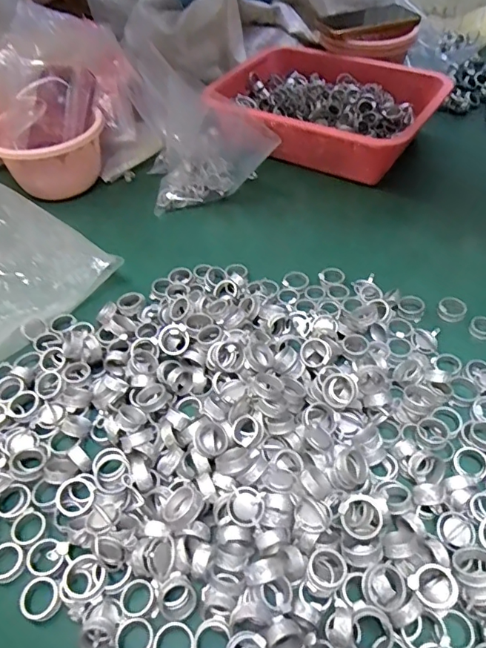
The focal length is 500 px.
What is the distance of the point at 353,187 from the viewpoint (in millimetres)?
649

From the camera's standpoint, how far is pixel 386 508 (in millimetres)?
343

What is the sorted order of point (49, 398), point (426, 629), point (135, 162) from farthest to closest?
point (135, 162), point (49, 398), point (426, 629)

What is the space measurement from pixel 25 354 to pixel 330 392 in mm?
290

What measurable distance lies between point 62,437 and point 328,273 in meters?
0.309

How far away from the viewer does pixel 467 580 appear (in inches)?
12.48

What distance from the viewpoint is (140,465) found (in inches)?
14.69

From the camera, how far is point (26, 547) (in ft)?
1.166

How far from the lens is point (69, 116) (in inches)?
24.42

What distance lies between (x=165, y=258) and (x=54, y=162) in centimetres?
17.9

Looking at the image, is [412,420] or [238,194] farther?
[238,194]

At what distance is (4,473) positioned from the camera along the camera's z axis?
0.395m

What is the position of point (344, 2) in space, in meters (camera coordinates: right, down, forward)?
(0.170, -0.539, 0.831)

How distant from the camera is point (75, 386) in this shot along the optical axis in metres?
0.447

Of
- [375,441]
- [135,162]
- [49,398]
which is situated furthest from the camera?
[135,162]

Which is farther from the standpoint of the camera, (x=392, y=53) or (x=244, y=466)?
(x=392, y=53)

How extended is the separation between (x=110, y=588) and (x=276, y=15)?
0.798 m

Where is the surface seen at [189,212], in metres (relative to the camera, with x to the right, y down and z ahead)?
(-0.069, -0.144, 0.640)

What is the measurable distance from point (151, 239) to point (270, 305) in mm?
214

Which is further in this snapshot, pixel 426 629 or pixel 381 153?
pixel 381 153

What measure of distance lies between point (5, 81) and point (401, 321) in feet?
1.852

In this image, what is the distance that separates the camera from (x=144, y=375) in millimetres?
429

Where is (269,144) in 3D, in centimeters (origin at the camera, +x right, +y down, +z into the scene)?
(2.9, -20.1, 55.3)
